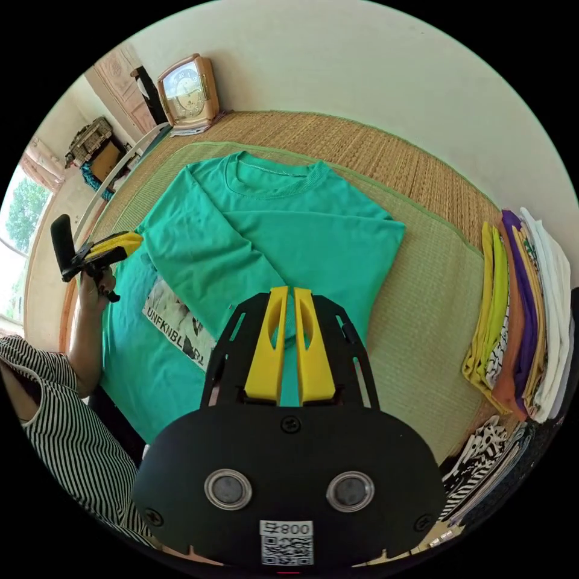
**Question:** Using depth, how far is the surface at [430, 215] from the surface at [177, 351]?
A) 196mm
B) 588mm
C) 340mm
**Answer:** B

**Question:** From where the camera stands, is the surface at [398, 384] or the surface at [279, 149] closer?
A) the surface at [398, 384]
B) the surface at [279, 149]
**Answer:** A

**Question:** Guess how far the surface at [301, 143] is from the lens.
A) 350mm
B) 127mm
C) 77mm
D) 211mm
**Answer:** A

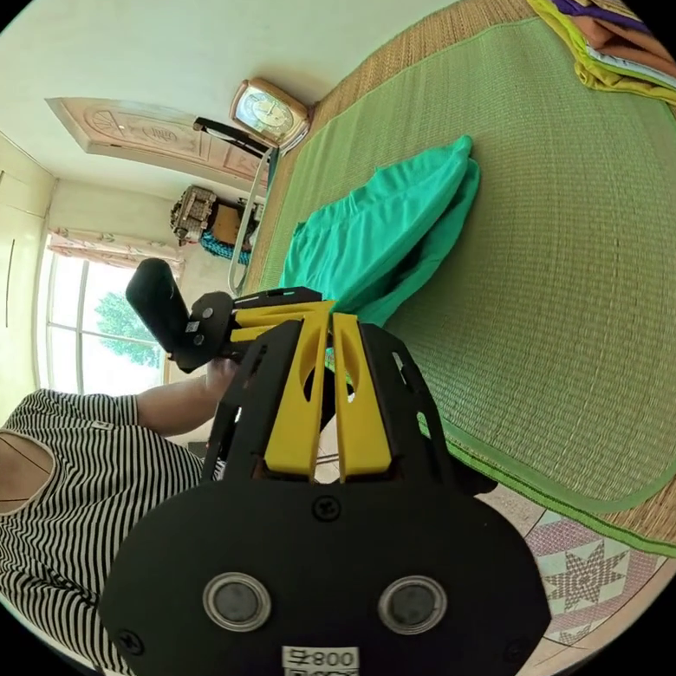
**Question:** Using depth, how far is the surface at [529, 323] from the surface at [471, 402]?
A) 33mm
B) 59mm
C) 105mm
D) 19mm
**Answer:** C

**Question:** From where the camera stands, is the surface at [524, 212] or the surface at [390, 212] closer?
A) the surface at [524, 212]
B) the surface at [390, 212]
**Answer:** A

**Question:** Guess how far the surface at [484, 378] is from the lens.
A) 57mm
B) 238mm
C) 117mm
**Answer:** B

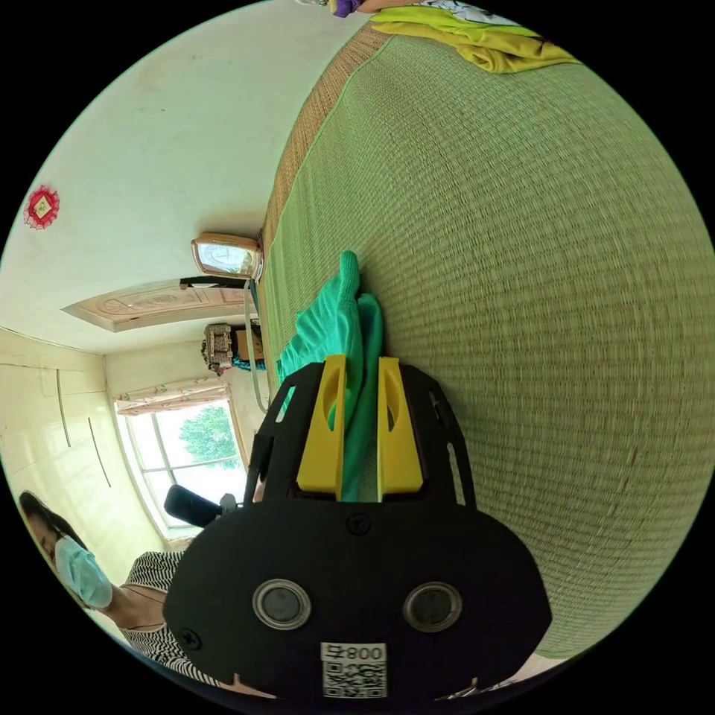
**Question:** Using depth, how far is the surface at [372, 330] from the surface at [183, 437]?
A) 4122mm
B) 2068mm
**Answer:** A

**Question:** From where the camera stands, is the surface at [372, 330] or the surface at [232, 354] closer?
A) the surface at [372, 330]
B) the surface at [232, 354]
**Answer:** A

**Question:** Guess how far the surface at [183, 437] is from the lens.
A) 1453mm
B) 2657mm
C) 795mm
**Answer:** B

